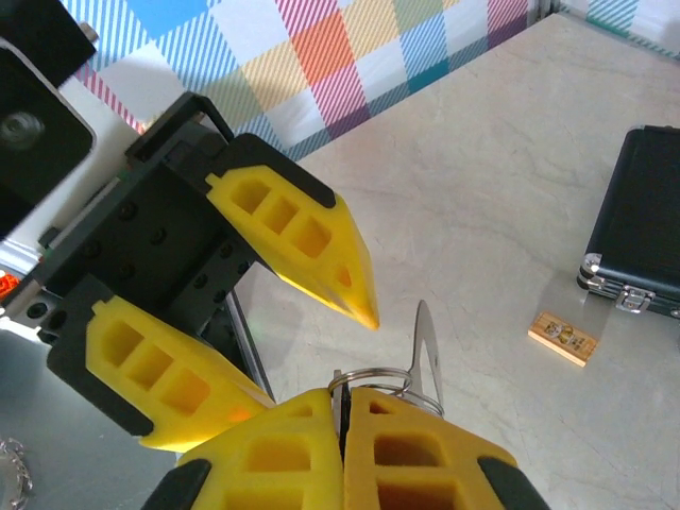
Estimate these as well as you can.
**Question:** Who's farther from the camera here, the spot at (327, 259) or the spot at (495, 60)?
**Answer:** the spot at (495, 60)

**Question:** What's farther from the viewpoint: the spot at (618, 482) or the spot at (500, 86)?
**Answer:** the spot at (500, 86)

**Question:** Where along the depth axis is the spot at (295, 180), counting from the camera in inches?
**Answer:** 5.2 inches

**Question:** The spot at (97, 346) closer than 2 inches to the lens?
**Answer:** no

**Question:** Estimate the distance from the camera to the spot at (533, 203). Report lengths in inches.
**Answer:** 21.1 inches

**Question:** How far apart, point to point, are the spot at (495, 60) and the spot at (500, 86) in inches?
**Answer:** 2.9 inches

